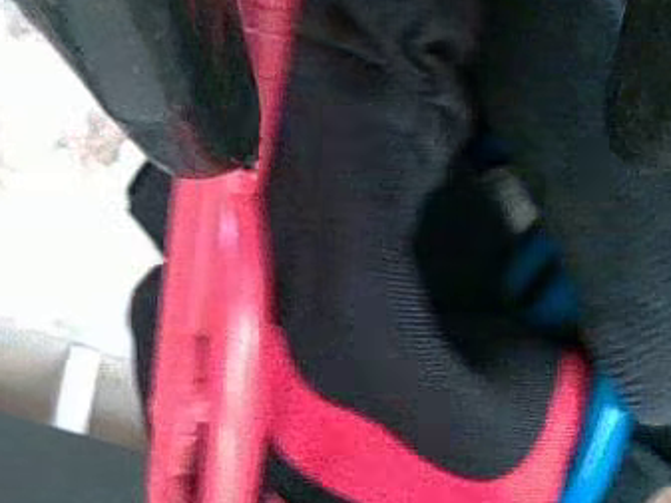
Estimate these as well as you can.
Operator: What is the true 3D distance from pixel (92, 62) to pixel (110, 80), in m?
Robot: 0.003 m.
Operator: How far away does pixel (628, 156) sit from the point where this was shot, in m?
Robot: 0.094 m.
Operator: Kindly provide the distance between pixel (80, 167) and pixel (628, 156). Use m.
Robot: 0.911 m.
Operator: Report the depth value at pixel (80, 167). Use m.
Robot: 0.938 m.
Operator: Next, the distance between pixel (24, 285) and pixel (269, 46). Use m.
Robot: 1.025 m.
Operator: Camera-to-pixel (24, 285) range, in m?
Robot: 1.050 m.
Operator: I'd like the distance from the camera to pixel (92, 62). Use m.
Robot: 0.068 m.
